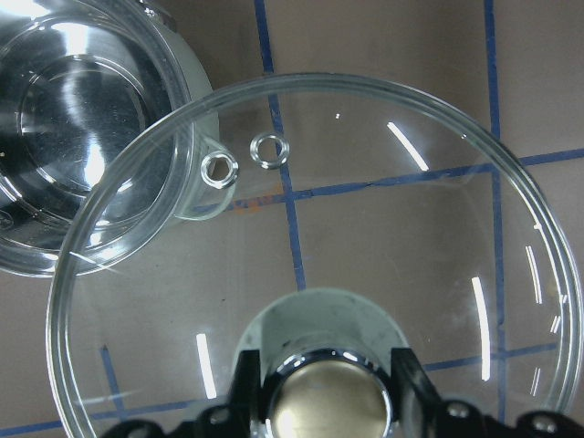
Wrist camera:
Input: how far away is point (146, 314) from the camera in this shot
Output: 49.8 cm
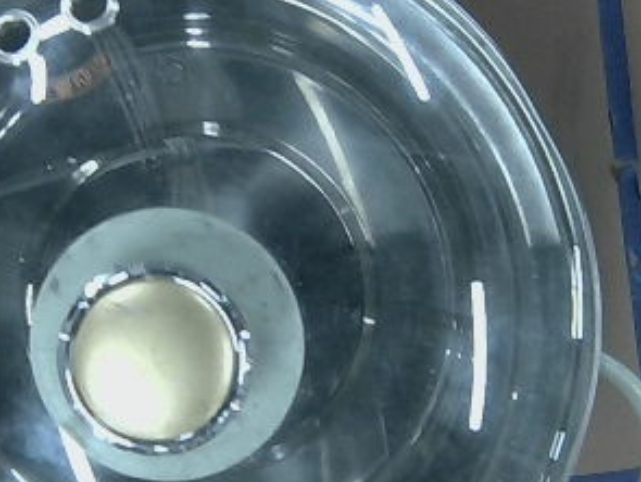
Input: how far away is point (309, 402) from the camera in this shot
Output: 37.2 cm
